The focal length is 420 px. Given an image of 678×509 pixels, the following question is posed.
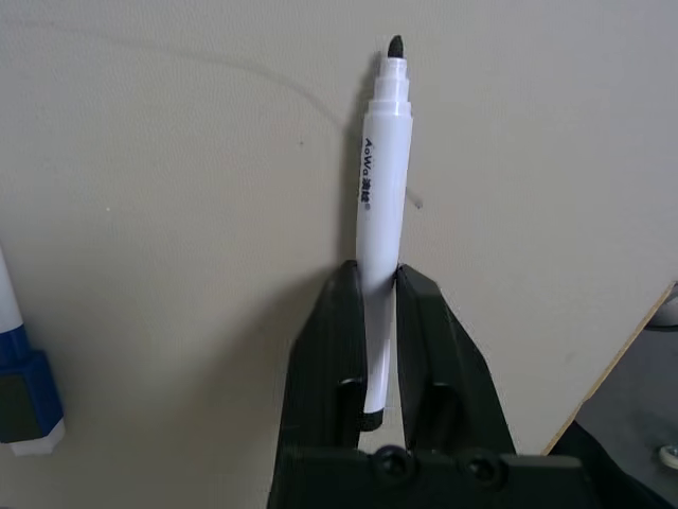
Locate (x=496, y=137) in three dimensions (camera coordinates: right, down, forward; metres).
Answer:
(0.050, -0.038, 0.131)

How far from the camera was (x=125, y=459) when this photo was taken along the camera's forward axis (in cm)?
14.1

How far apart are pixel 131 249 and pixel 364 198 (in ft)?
0.232

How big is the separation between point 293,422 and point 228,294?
2.69 inches

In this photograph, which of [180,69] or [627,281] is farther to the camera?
[627,281]

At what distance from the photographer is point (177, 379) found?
136mm

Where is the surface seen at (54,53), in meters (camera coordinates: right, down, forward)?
(-0.074, -0.053, 0.108)

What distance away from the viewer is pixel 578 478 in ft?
0.189

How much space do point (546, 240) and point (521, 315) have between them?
0.092 ft

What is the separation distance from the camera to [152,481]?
145 mm

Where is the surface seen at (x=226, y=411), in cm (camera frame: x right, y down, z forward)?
(-3.9, 5.3, 14.2)

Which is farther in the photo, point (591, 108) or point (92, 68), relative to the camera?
point (591, 108)

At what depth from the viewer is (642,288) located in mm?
154

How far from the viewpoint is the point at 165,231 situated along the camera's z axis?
0.124m

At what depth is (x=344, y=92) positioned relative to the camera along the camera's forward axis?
0.397 feet

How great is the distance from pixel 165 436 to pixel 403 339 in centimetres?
9.3

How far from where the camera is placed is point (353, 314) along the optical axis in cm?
9.5

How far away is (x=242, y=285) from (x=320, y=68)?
0.226 ft

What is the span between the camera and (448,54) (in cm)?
12.3

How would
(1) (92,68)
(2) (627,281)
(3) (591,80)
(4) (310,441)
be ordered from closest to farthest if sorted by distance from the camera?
(4) (310,441), (1) (92,68), (3) (591,80), (2) (627,281)

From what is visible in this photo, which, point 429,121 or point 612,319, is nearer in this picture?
point 429,121

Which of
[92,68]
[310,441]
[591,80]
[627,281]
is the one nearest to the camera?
[310,441]

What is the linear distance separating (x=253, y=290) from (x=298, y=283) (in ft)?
0.047
